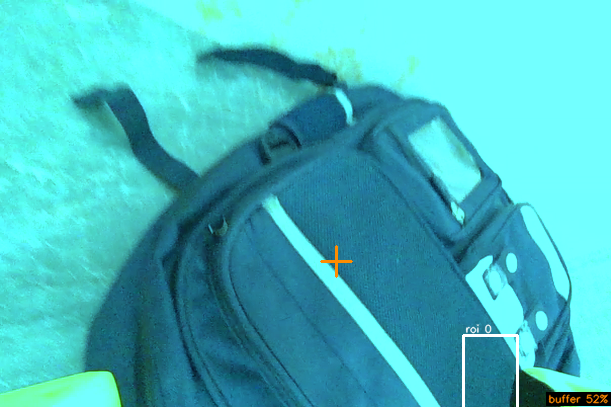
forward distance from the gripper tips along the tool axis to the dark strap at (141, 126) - 246 millimeters
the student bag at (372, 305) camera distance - 241 millimeters
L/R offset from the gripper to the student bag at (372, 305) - Right: 37 millimeters
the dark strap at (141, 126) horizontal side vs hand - Left
